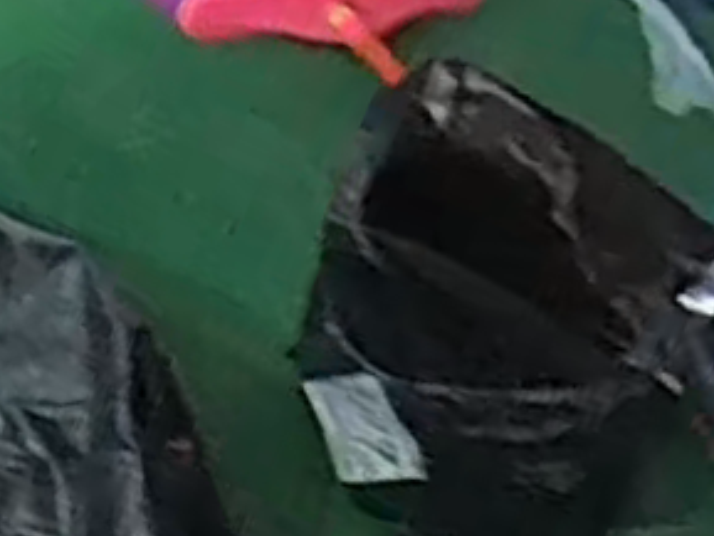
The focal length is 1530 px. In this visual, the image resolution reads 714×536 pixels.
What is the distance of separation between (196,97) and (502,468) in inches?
22.78

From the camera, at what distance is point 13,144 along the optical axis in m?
1.35

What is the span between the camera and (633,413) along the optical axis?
0.96 meters

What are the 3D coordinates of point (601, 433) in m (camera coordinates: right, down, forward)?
(0.147, 0.102, 0.971)

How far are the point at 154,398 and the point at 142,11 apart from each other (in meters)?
0.61

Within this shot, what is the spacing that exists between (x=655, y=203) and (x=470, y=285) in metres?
0.13

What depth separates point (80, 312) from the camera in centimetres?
99.8

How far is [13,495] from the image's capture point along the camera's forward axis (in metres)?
0.98

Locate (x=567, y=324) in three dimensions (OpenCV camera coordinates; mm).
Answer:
(121, 35, 938)

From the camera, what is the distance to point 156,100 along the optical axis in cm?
139.9

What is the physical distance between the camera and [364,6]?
1534 mm

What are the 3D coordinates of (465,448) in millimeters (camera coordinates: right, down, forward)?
(67, 114, 985)

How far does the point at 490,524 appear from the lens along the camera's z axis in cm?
105.1

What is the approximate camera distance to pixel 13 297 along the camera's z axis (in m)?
1.03

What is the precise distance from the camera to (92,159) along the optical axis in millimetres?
1352
